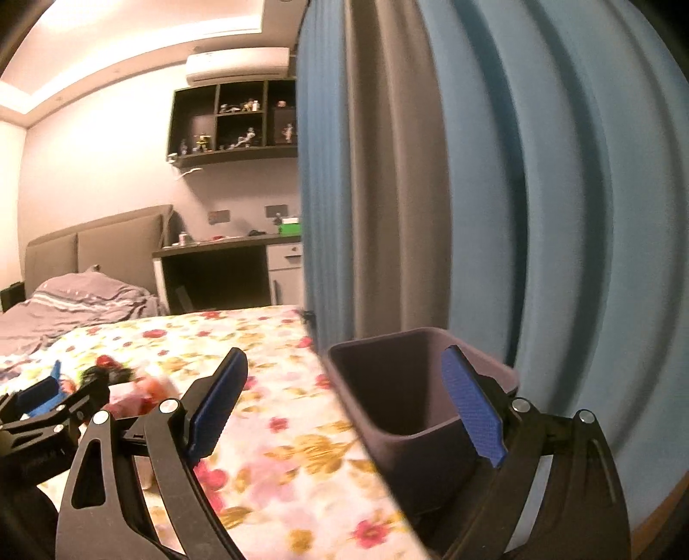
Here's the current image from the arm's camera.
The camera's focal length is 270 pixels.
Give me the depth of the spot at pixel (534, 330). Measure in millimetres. 258 millimetres
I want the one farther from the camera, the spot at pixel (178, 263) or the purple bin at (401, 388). the spot at pixel (178, 263)
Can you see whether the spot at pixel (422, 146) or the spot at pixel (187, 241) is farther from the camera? the spot at pixel (187, 241)
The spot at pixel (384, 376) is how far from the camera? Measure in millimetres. 469 millimetres
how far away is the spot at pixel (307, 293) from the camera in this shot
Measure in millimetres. 1519 millimetres
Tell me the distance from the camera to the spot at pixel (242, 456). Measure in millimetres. 241 millimetres
